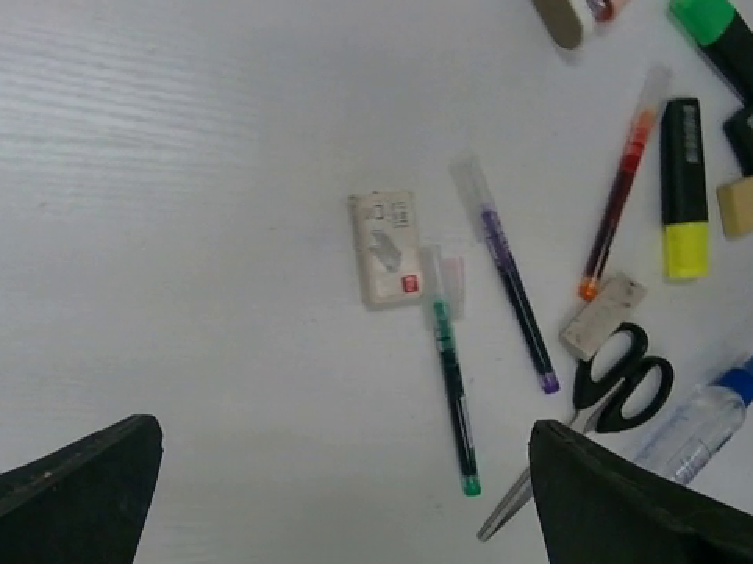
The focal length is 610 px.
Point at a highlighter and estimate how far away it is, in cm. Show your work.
Location: (685, 177)
Edges: (682, 99), (687, 278)
Apparent span = sqrt((687 - 682)^2 + (278 - 99)^2) = 179 px
Real span ≈ 10.3 cm
Depth = focal length * real span / apparent span = 610 * 10.3 / 179 = 35.1 cm
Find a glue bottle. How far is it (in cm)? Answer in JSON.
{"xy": [708, 419], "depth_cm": 36.4}
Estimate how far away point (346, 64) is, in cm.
30.1
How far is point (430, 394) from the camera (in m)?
0.33
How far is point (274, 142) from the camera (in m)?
0.29
